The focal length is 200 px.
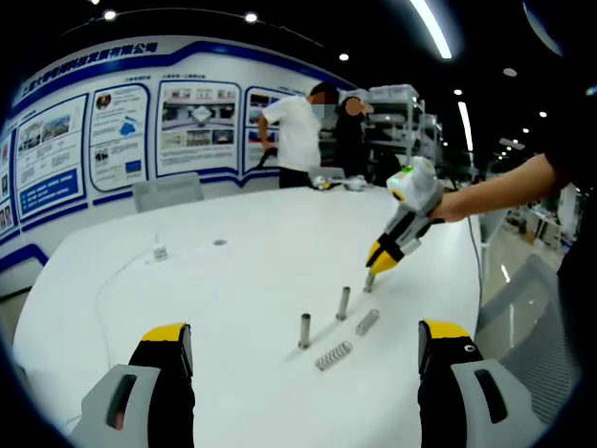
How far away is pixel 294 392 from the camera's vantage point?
16.9 centimetres

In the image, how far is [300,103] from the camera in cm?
136.1

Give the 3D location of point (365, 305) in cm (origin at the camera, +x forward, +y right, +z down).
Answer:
(31.3, 11.5, 14.0)

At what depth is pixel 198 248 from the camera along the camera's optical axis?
1.599 feet

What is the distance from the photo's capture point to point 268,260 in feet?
1.478

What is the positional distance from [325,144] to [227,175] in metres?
1.586

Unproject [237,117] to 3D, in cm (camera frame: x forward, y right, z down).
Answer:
(202.3, -69.7, -122.6)

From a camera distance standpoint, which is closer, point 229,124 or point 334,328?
point 334,328

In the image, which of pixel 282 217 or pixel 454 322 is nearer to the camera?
pixel 454 322

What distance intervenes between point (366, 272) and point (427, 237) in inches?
14.42

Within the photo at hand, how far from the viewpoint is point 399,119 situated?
246.9cm

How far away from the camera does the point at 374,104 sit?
2195mm

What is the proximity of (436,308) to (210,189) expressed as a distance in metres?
2.269

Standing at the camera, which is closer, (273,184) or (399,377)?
(399,377)

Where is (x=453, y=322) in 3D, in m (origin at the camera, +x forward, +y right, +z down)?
(0.244, 0.268, 0.168)

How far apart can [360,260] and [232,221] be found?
459mm

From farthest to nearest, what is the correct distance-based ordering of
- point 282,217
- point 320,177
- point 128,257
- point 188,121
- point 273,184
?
1. point 273,184
2. point 188,121
3. point 320,177
4. point 282,217
5. point 128,257

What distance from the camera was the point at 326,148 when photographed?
2.959 meters

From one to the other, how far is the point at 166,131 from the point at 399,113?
2.898 m

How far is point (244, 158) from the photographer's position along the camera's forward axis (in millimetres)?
2260

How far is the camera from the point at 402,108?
6.706 ft

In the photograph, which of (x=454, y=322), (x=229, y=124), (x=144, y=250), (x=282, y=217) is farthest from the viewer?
(x=229, y=124)

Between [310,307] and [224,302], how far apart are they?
145 millimetres
